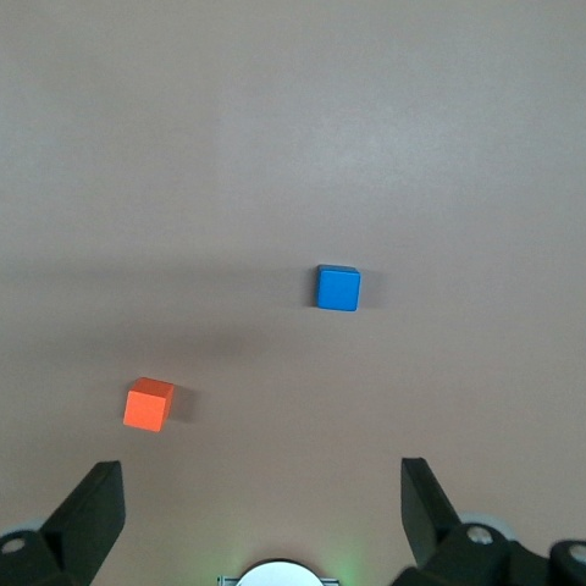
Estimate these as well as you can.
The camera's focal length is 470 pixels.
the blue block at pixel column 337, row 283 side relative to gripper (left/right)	right
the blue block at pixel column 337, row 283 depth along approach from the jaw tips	43 centimeters
